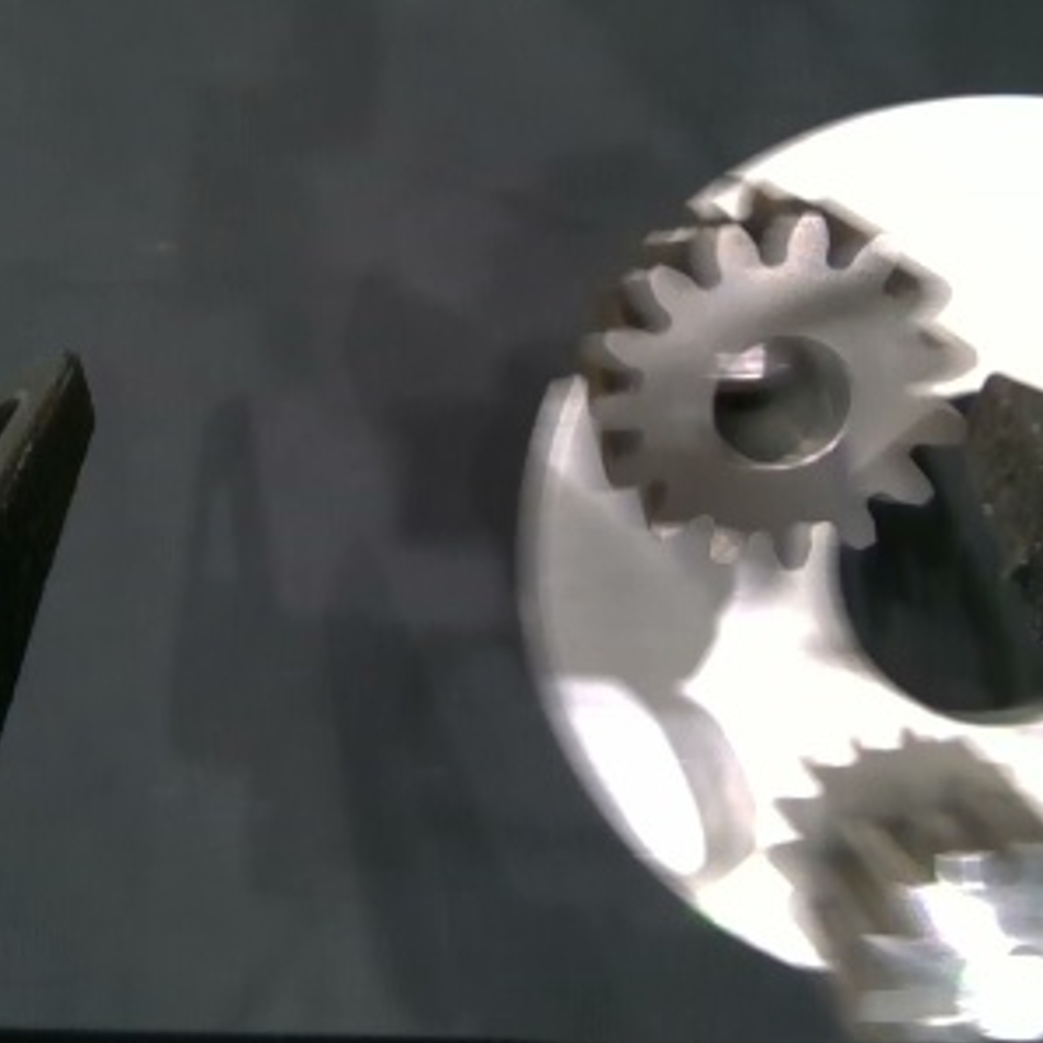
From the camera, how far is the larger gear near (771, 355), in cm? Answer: The larger gear near (771, 355) has a depth from the camera of 12.4 cm.
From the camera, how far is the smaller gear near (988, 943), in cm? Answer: The smaller gear near (988, 943) has a depth from the camera of 15.4 cm.
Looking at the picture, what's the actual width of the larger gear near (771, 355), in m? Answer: The larger gear near (771, 355) is roughly 0.036 m across.
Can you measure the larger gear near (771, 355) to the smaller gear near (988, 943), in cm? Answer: A string stretched from the larger gear near (771, 355) to the smaller gear near (988, 943) would measure 9.2 cm.
